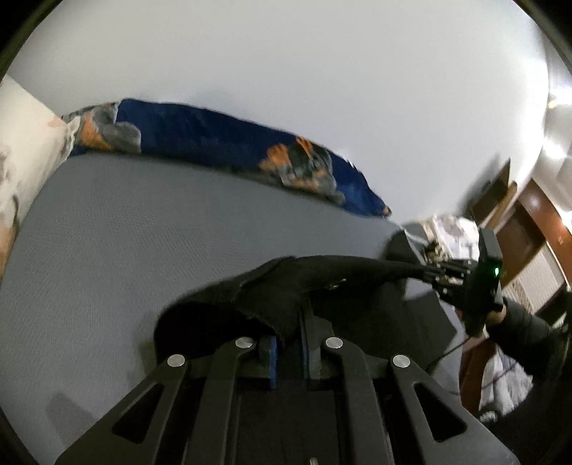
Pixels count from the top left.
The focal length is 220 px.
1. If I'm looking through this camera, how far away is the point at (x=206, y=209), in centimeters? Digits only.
32.9
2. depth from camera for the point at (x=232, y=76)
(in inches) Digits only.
14.2
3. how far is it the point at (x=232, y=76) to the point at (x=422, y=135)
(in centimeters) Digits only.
68.6
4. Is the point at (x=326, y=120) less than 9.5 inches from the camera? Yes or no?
no
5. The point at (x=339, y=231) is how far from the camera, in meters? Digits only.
0.528
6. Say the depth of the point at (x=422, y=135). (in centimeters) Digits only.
64.5
